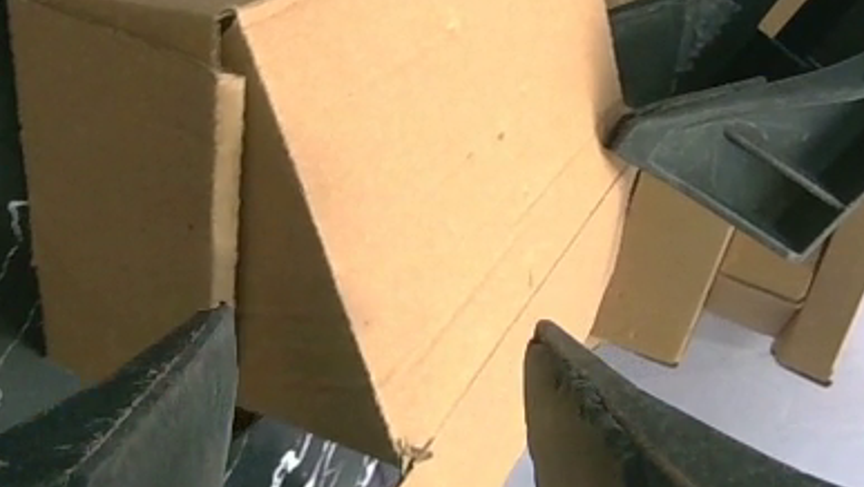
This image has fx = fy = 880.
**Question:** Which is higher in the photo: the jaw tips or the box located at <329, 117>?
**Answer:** The box located at <329, 117>.

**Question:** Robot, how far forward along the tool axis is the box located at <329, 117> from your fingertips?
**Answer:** 3.0 centimetres forward.

